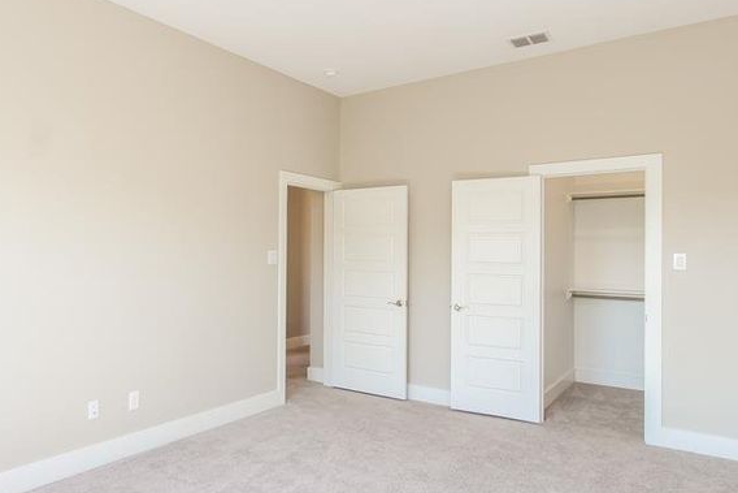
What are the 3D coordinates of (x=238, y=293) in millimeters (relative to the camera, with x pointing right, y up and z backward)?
(-1131, -399, -4569)

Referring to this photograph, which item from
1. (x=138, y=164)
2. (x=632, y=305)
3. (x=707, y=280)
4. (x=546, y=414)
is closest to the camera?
(x=138, y=164)

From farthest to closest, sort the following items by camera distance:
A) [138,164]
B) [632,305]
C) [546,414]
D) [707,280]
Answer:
[632,305]
[546,414]
[707,280]
[138,164]

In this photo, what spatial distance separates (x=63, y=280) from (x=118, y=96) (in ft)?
4.26

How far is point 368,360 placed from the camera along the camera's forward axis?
18.4 feet

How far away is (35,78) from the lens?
3014 mm

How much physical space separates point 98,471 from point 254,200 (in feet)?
8.06

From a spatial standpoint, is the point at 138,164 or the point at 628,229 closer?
the point at 138,164

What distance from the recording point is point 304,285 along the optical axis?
832cm

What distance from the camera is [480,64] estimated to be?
5.12 m

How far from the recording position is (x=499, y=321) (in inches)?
198

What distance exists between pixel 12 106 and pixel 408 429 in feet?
12.0

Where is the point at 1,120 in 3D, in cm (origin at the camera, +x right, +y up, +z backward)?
(-209, 72, -284)

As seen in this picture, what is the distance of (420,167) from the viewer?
5.52m

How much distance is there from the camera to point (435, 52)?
4740mm

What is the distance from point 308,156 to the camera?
546cm

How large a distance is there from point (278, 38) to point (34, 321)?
2750mm

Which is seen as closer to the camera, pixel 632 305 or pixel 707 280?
pixel 707 280

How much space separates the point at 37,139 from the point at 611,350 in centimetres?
581

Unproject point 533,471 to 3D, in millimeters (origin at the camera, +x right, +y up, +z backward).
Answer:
(1034, -1463, -3778)

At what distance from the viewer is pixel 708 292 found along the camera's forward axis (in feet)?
14.2

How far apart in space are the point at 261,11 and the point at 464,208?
8.14ft

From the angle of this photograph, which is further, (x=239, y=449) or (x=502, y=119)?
(x=502, y=119)
